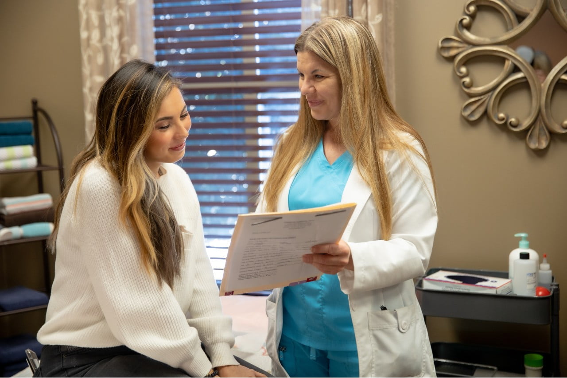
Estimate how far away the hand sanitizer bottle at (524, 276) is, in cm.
217.2
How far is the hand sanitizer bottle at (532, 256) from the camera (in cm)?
223.2
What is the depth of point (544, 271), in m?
2.297
